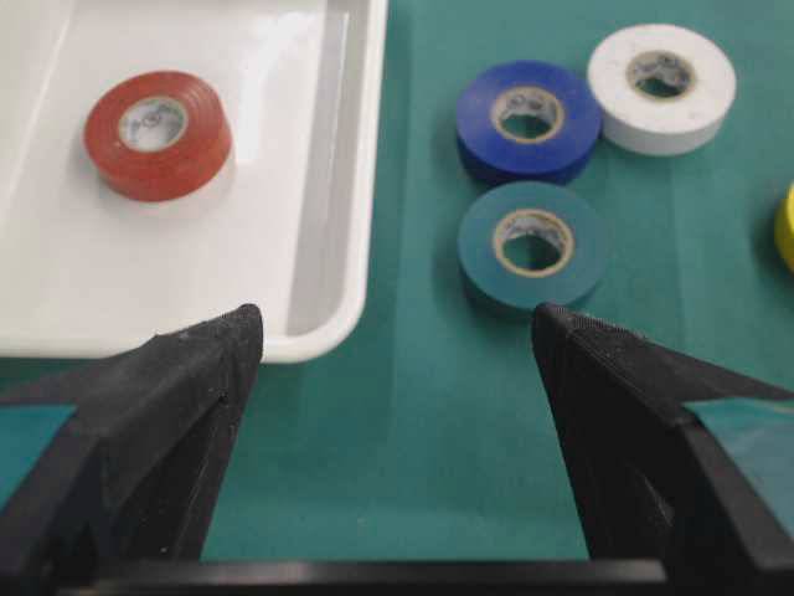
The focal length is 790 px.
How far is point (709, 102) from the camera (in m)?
0.405
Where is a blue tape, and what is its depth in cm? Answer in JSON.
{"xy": [527, 87], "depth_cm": 41.7}
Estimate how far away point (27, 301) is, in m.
0.392
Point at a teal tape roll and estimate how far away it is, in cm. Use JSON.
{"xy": [516, 210], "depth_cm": 38.2}
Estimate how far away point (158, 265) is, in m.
0.398
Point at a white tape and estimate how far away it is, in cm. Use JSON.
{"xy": [663, 83], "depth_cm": 43.5}
